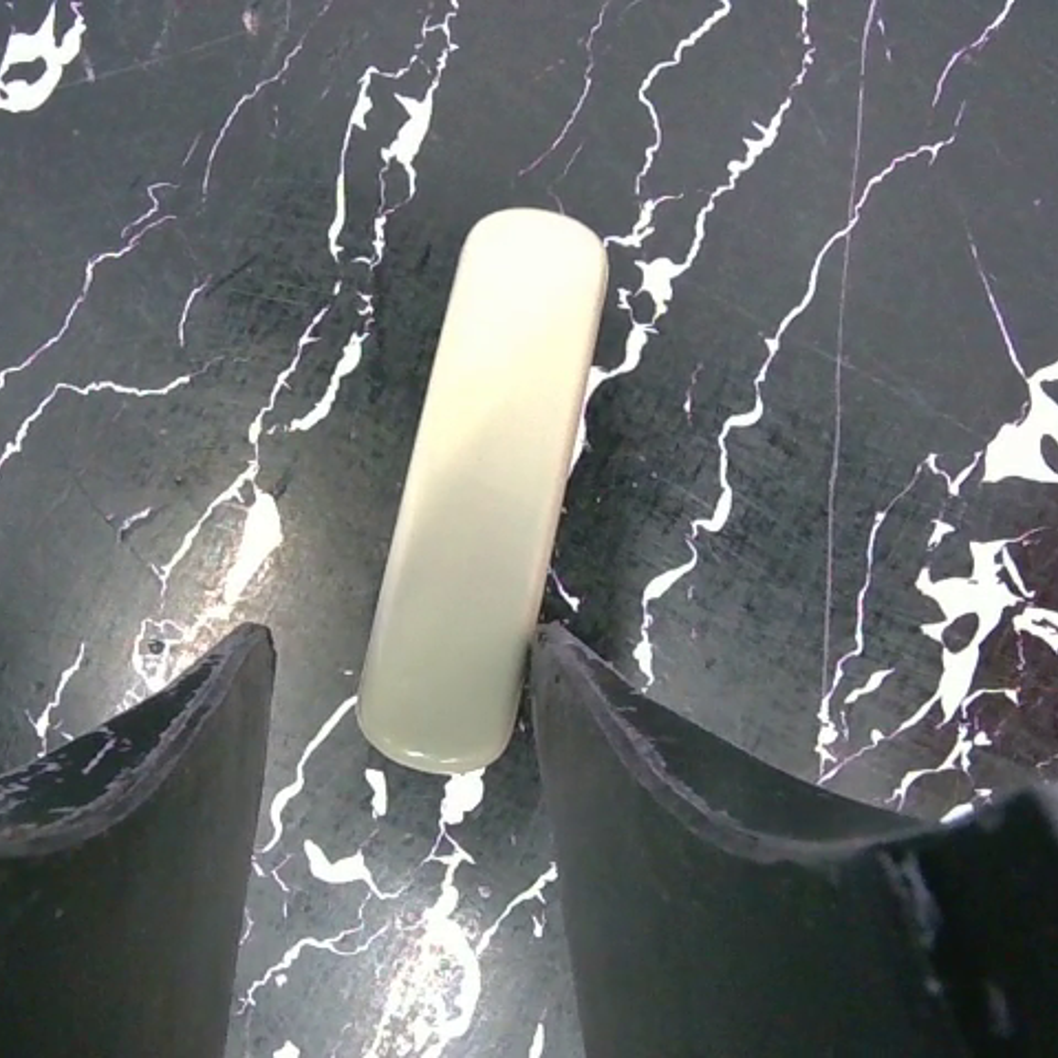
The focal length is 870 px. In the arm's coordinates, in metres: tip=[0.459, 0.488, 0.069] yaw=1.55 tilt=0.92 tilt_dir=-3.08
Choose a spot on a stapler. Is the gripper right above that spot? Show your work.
Stapler: at (490, 474)
Where the gripper would land: (405, 649)
Gap right in the image ≈ 0.015 m
Gap up in the image ≈ 0.030 m
Image right, in the arm's axes = (cos(yaw), sin(yaw)) = (cos(1.55), sin(1.55)) = (0.021, 1.000)
Image up, in the arm's axes = (-sin(yaw), cos(yaw)) = (-1.000, 0.021)
Move = gap right × image right + gap up × image up = 0.015 × (0.021, 1.000) + 0.030 × (-1.000, 0.021) = (-0.030, 0.016) m
Goal = tip + move = (0.459, 0.488) + (-0.030, 0.016) = (0.429, 0.504) m
Length of the move = √((-0.030)² + 0.016²) = 0.034 m
Lined up (within 0.02 m)? 0.034 ≥ 0.02, so no
